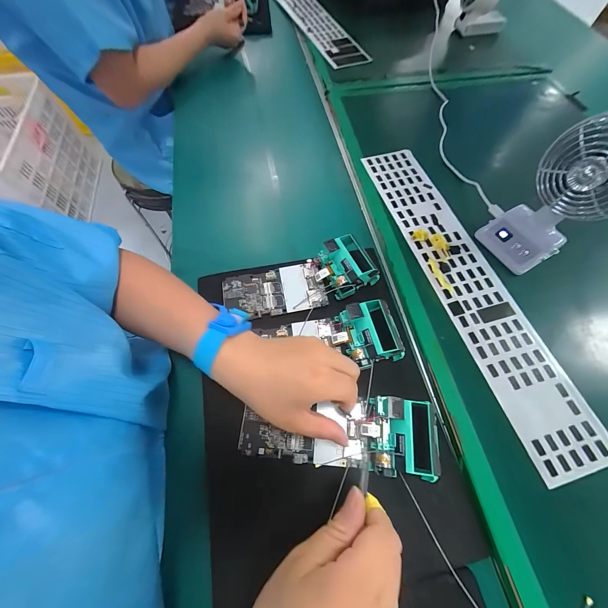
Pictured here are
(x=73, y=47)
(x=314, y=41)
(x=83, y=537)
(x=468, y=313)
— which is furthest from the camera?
(x=314, y=41)

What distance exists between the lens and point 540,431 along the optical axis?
0.264 m

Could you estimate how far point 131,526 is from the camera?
182 mm

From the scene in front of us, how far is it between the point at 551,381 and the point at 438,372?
0.394ft

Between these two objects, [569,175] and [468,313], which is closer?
[569,175]

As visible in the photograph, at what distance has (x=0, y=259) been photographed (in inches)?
6.56

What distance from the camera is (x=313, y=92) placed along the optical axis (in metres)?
0.734

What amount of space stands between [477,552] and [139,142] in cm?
86.8

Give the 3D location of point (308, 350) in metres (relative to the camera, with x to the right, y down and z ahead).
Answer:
(0.004, 0.040, 0.223)

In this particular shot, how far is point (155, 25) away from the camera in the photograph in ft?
1.651

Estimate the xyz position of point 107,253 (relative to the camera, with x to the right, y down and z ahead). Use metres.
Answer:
(-0.198, -0.051, 0.261)

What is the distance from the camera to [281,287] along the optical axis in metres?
0.337

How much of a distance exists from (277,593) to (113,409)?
16.0 centimetres

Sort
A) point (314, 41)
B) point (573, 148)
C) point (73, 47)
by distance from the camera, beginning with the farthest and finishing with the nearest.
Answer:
point (314, 41)
point (73, 47)
point (573, 148)

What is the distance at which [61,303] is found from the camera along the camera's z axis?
20.0 centimetres

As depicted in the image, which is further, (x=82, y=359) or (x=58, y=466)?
(x=82, y=359)

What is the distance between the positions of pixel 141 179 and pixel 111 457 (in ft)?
2.404

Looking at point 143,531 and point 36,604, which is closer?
point 36,604

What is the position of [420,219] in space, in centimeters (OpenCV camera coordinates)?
(17.0, -12.4, 37.7)

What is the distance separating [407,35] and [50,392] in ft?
2.777

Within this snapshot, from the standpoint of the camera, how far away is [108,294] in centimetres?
24.2

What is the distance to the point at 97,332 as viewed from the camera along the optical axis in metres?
0.214

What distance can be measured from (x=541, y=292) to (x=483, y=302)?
2.101 feet
